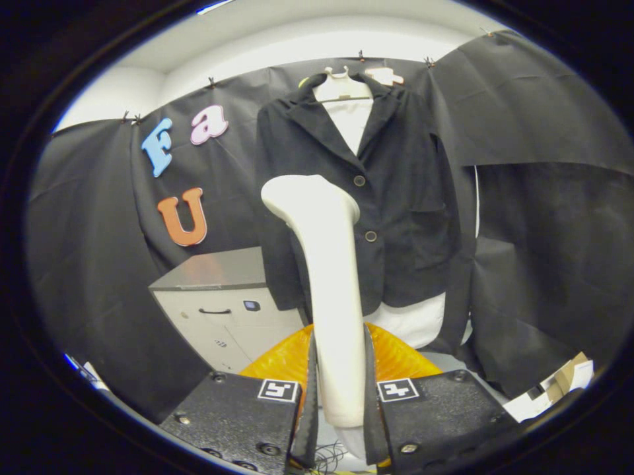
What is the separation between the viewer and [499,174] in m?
0.566

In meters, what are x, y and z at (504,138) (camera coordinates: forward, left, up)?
(0.400, -0.591, 0.381)

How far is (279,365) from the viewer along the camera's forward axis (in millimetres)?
84

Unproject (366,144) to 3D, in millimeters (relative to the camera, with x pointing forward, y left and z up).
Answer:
(292, -73, 166)

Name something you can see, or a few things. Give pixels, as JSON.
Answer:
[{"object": "white garment steamer", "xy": [324, 264]}, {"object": "grey filing cabinet", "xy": [222, 310]}, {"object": "black jacket", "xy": [376, 198]}, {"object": "white hem", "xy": [413, 324]}, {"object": "white hanger", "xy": [342, 87]}]

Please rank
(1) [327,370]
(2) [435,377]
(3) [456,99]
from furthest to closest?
(3) [456,99]
(1) [327,370]
(2) [435,377]

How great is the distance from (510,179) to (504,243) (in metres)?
0.308

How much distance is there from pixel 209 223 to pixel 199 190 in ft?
0.549

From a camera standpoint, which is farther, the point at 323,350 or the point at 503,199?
the point at 503,199

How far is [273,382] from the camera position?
0.065 m

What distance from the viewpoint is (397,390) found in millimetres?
54

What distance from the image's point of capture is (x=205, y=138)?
0.711 meters

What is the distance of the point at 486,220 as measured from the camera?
69.9cm

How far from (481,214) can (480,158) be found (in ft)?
1.004

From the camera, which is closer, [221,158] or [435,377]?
[435,377]

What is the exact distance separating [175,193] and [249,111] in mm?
510

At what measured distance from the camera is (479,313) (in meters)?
0.726

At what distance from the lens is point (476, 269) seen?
29.30 inches
